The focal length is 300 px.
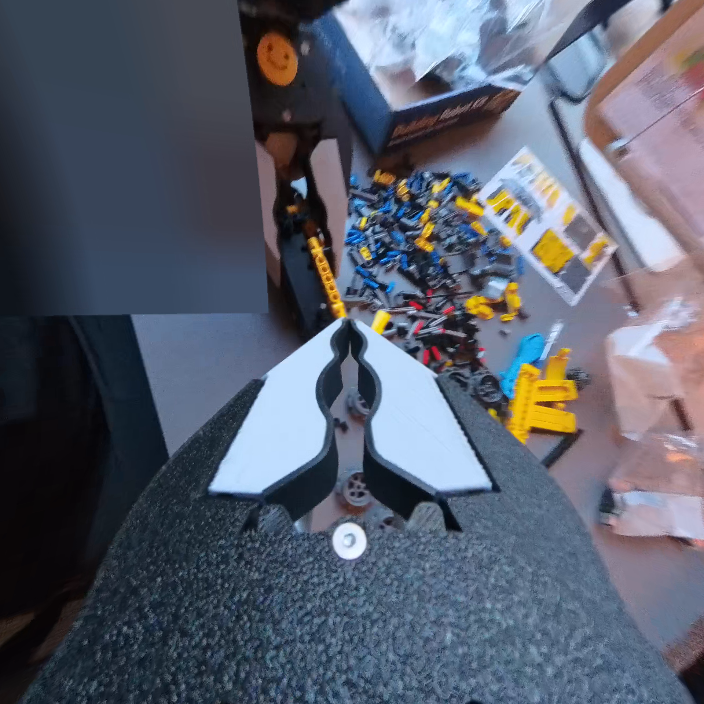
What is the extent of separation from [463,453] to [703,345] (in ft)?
1.30

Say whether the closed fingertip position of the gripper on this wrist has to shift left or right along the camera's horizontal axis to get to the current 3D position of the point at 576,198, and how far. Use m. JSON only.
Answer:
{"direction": "right", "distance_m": 0.314}

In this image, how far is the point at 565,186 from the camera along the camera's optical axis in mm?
412

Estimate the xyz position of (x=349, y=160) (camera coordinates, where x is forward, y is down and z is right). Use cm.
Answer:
(23.1, -14.9, -0.2)

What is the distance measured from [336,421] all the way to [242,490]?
0.23 metres

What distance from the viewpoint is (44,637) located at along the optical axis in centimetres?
38.1

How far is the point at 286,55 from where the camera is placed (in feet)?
0.63

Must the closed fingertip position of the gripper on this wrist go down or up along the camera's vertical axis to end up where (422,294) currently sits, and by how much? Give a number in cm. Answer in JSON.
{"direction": "up", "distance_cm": 4.9}

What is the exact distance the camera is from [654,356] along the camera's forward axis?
0.966 ft

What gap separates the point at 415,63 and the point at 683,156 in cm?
31.0

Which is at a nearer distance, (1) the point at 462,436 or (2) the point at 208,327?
(1) the point at 462,436

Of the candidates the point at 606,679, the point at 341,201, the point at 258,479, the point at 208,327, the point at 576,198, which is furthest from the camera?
the point at 576,198

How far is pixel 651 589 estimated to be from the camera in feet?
1.12

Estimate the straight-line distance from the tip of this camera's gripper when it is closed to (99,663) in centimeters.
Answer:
13.1

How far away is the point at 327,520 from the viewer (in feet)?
0.90

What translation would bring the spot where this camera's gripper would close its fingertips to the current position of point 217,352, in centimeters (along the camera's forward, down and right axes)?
(12.3, 1.5, -12.5)

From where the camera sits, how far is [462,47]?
0.33m

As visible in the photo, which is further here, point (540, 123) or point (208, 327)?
point (540, 123)

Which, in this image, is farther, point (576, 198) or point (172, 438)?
point (576, 198)

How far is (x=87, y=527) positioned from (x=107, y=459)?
6.7 centimetres

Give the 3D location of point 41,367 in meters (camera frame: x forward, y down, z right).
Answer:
(0.260, 0.014, -0.272)

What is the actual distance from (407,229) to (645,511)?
40.2 cm

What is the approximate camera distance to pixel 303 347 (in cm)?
11.2

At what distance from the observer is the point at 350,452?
0.948 ft

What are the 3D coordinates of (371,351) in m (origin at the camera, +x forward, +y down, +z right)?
(0.111, 0.000, 0.007)

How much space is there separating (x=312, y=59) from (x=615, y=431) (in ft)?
1.60

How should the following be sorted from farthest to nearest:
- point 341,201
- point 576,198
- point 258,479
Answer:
point 576,198, point 341,201, point 258,479
